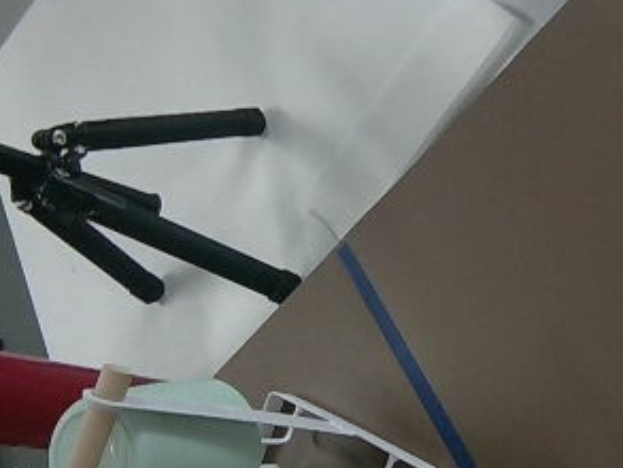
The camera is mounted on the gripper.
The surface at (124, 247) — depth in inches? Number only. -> 36.4
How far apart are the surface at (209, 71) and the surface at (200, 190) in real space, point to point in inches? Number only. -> 4.6
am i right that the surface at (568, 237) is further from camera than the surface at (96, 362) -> no
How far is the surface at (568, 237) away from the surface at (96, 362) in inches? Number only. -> 21.6
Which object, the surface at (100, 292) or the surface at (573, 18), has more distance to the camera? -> surface at (100, 292)
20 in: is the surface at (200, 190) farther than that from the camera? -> yes
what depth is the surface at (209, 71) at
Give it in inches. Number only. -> 36.4
